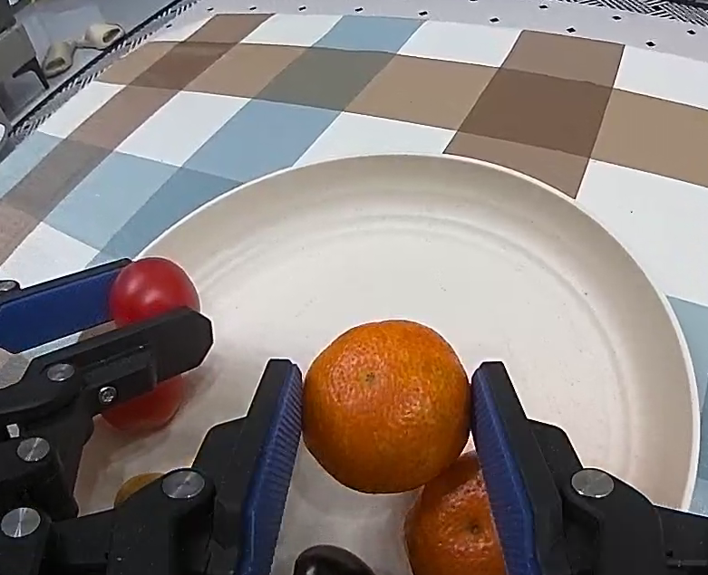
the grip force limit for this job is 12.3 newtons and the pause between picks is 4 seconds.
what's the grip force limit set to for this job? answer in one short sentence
the grip force limit is 12.3 newtons.
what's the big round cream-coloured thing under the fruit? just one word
plate
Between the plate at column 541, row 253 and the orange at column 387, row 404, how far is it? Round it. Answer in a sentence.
A straight line from the orange at column 387, row 404 to the plate at column 541, row 253 would be 10 centimeters long.
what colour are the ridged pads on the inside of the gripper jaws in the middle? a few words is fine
dark blue
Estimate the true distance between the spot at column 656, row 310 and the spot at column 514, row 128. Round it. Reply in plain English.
Straight-line distance, the spot at column 656, row 310 to the spot at column 514, row 128: 14 centimeters.
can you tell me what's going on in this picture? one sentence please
a gripper is holding an orange over a cream plate with more fruit on it, on a checked tablecloth, while another gripper on the left holds something small, round and red.
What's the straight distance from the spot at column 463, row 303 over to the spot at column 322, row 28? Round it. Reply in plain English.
Straight-line distance, the spot at column 463, row 303 to the spot at column 322, row 28: 28 centimeters.
